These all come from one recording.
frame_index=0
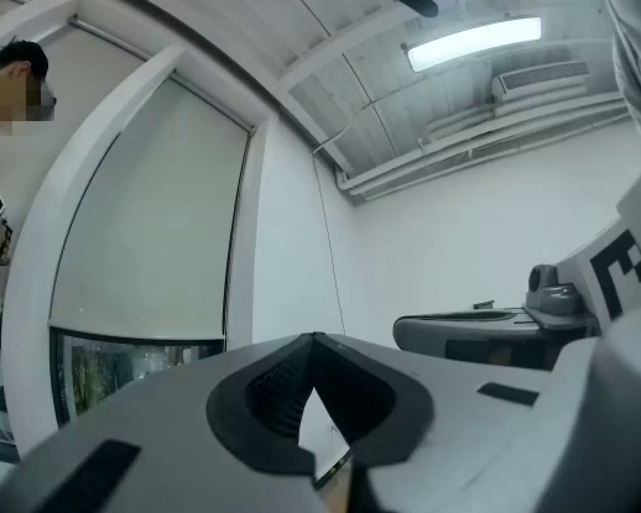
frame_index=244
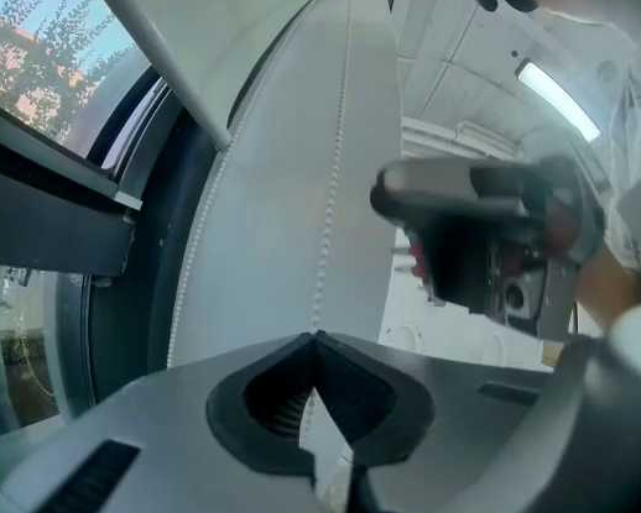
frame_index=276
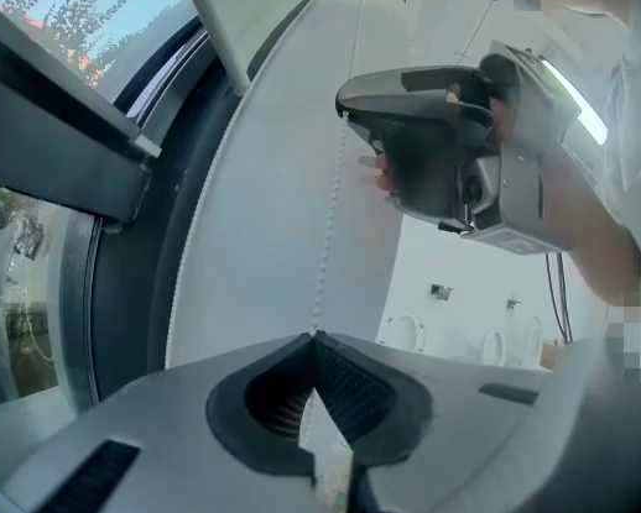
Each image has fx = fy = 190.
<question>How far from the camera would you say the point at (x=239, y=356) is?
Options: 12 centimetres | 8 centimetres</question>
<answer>8 centimetres</answer>
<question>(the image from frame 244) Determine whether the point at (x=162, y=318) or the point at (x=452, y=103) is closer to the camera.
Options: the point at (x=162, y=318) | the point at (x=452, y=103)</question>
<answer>the point at (x=162, y=318)</answer>
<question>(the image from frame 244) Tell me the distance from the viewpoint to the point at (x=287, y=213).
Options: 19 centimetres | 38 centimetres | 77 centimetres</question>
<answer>19 centimetres</answer>
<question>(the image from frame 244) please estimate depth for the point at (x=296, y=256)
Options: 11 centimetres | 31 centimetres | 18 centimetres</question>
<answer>18 centimetres</answer>
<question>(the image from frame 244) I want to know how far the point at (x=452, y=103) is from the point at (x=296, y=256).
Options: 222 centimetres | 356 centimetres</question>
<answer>222 centimetres</answer>
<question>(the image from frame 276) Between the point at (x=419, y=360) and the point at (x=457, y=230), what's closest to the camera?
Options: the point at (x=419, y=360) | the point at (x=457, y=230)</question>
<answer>the point at (x=419, y=360)</answer>
